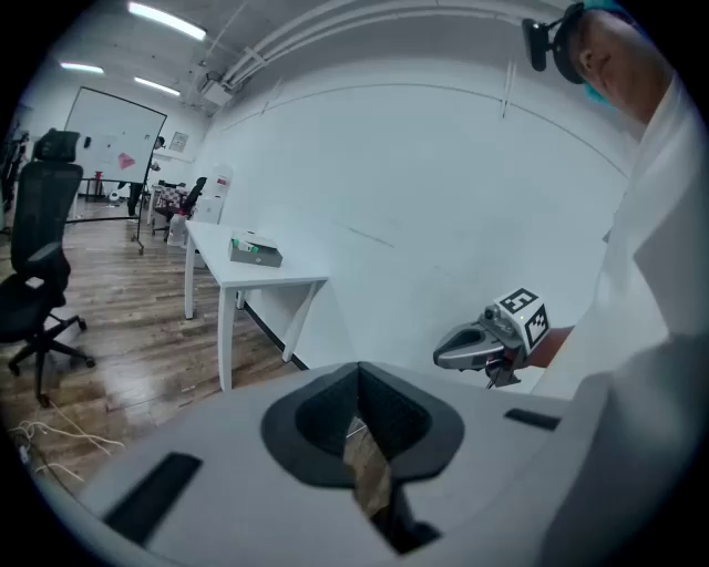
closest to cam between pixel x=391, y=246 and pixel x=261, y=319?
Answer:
pixel x=391, y=246
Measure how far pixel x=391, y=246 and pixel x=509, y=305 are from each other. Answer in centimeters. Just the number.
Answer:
63.5
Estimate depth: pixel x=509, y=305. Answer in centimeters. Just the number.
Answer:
21.4
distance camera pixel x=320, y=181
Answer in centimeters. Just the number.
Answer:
98.8
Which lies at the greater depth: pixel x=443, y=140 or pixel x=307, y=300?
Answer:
pixel x=307, y=300
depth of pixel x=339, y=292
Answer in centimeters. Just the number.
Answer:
95.4
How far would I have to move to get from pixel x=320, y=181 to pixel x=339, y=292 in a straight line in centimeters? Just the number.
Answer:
74.2
